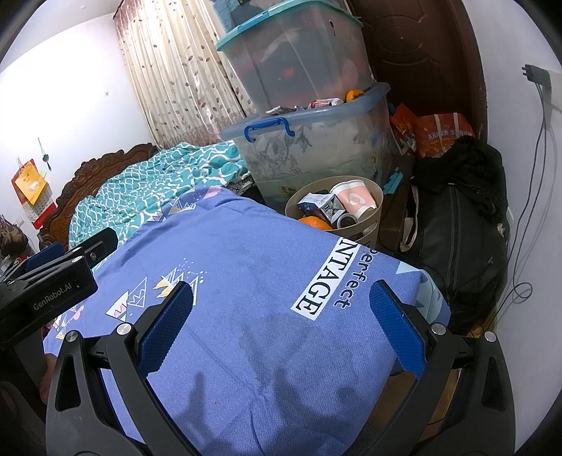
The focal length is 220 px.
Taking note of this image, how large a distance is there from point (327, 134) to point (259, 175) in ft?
0.982

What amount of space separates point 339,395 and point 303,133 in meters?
0.519

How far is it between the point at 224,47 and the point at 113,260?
0.743 m

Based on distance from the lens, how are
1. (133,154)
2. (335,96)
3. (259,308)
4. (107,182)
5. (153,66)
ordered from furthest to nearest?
1. (133,154)
2. (107,182)
3. (153,66)
4. (335,96)
5. (259,308)

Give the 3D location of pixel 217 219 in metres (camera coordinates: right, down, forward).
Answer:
(-0.155, -0.017, 0.513)

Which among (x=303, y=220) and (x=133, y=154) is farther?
(x=133, y=154)

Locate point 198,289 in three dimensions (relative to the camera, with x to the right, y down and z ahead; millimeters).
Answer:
(-138, 106, 335)

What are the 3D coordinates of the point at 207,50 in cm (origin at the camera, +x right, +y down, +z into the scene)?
(-51.3, -122.2, 107.0)

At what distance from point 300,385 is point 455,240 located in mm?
582

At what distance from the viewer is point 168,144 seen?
207.6cm

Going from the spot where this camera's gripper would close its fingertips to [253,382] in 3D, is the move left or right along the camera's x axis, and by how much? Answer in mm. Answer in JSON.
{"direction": "left", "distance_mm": 30}

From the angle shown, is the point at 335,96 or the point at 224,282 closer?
the point at 224,282

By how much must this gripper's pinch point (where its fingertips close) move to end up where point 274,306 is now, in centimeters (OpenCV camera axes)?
(-0.9, 6.7, 13.5)

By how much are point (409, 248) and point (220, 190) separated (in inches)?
23.77

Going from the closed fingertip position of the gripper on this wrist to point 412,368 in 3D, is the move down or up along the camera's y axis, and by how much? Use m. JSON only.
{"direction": "down", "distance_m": 0.017}

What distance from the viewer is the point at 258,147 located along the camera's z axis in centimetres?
61.6

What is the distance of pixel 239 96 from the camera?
4.110 feet

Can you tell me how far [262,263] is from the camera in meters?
0.337

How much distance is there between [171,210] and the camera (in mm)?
665

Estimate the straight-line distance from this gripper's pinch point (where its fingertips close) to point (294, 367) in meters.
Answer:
0.127

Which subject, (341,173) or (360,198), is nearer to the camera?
(360,198)

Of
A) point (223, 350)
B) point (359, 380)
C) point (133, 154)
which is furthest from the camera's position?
point (133, 154)

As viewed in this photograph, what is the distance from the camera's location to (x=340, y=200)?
424 mm

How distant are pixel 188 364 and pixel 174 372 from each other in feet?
0.085

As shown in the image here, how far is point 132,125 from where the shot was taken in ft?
6.180

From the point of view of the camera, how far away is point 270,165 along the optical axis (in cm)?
63.9

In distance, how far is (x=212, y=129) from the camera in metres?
1.613
